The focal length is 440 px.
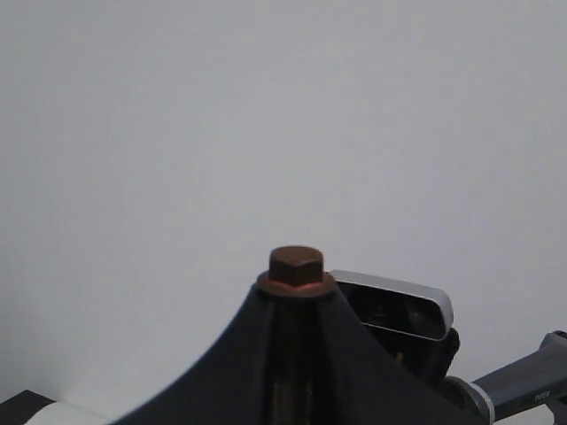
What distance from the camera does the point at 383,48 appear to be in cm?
52.0

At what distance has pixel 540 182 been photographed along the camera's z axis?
0.517m

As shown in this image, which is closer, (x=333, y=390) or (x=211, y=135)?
(x=333, y=390)

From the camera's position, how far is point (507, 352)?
1.827ft

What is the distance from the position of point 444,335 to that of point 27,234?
60.6 cm

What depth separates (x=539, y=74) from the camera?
499mm

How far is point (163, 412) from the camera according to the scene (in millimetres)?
62

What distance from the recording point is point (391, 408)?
65 millimetres

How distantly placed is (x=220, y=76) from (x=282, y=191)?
0.547 feet

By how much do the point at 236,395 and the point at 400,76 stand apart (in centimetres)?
50.7

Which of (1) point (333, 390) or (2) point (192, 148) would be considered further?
(2) point (192, 148)

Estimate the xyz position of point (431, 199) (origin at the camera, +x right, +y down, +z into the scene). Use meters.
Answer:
(0.182, 0.007, 0.541)

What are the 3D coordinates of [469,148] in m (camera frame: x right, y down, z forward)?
(0.220, -0.054, 0.525)

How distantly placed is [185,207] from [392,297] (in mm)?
405

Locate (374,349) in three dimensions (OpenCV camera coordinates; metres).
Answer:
(0.017, 0.030, 0.084)

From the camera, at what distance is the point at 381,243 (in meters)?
0.558

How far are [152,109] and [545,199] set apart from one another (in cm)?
49.7

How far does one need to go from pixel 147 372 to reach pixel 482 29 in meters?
0.636

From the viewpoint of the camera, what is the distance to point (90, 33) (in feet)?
1.878

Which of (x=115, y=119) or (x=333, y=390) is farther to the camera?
(x=115, y=119)

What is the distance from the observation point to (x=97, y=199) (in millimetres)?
612
